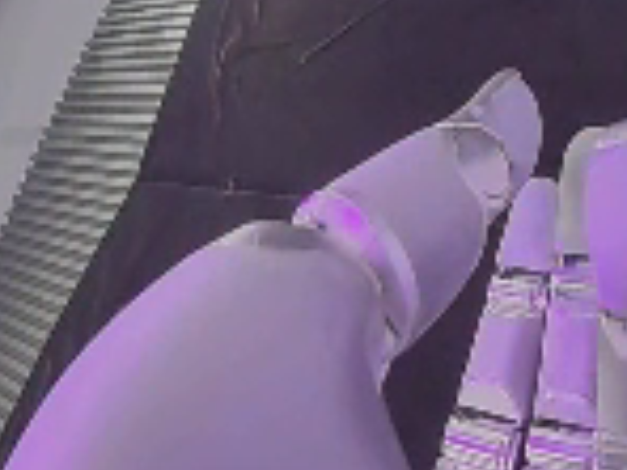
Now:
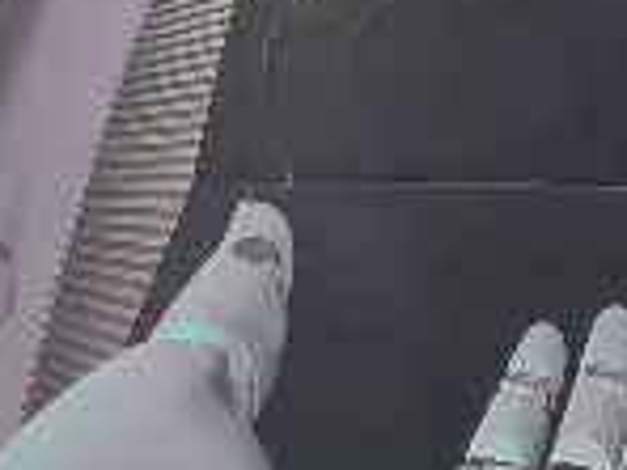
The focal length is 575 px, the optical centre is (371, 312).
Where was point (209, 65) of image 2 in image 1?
[163, 68]
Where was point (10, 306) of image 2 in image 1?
out of view
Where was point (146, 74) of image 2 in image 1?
[100, 67]
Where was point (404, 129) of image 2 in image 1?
[348, 151]
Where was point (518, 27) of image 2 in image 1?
[466, 69]
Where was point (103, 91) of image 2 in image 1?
[56, 79]
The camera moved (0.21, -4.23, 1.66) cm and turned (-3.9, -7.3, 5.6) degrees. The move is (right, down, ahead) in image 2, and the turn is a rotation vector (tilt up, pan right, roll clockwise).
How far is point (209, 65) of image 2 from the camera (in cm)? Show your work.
Match in image 1: (163, 68)
Lens distortion: too large to triangulate
Depth ≈ 118.7 cm
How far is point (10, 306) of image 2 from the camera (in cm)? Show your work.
Match in image 1: out of view, so can't triangulate
Depth ≈ 136.0 cm
